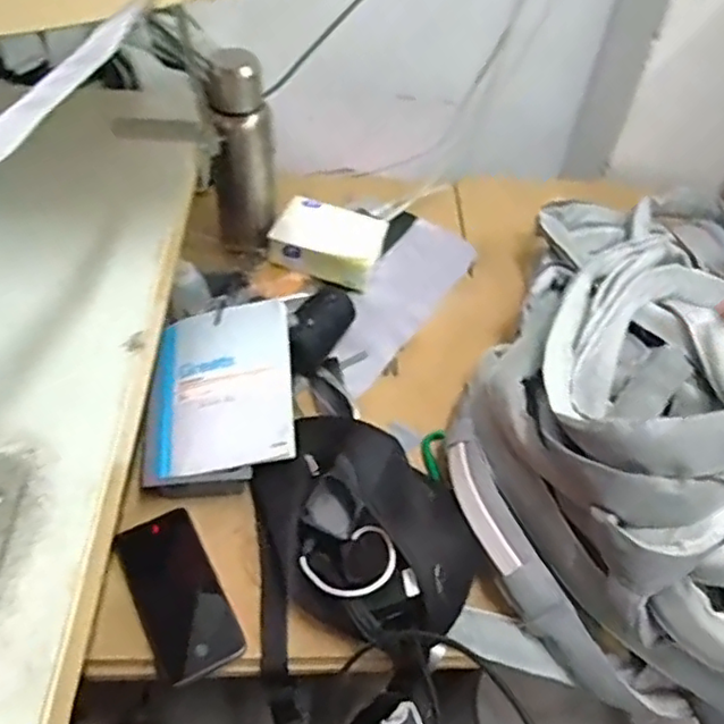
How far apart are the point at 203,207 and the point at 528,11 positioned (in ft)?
1.86

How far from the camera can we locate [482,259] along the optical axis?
38.35 inches

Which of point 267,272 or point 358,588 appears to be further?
point 267,272

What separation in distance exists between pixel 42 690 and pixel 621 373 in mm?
570

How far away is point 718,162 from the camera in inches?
40.47

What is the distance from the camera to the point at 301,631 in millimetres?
634

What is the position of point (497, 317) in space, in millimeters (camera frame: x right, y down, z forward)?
(178, -59, 916)

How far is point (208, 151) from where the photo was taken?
2.355 feet

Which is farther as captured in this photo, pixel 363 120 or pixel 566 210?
pixel 363 120

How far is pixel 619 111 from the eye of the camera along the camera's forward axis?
107.7 centimetres

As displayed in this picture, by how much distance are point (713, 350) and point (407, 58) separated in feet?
2.38

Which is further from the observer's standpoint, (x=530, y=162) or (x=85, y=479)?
(x=530, y=162)

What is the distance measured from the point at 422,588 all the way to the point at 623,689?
0.633 feet

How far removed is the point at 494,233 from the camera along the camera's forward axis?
100.0 centimetres

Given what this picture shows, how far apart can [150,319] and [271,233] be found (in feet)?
1.13

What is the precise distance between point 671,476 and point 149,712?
0.83 meters

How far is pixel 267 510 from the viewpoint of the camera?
27.39 inches

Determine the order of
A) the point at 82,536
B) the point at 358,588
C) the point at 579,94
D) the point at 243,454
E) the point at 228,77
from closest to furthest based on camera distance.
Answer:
1. the point at 82,536
2. the point at 358,588
3. the point at 243,454
4. the point at 228,77
5. the point at 579,94

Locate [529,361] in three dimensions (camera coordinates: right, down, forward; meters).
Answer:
(0.163, -0.001, 0.680)

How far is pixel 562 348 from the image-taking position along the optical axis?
2.165 feet

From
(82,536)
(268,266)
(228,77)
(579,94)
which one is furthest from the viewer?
(579,94)

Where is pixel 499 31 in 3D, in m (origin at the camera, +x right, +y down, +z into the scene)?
(0.214, -0.513, 1.082)

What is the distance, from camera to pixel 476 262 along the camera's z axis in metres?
0.97
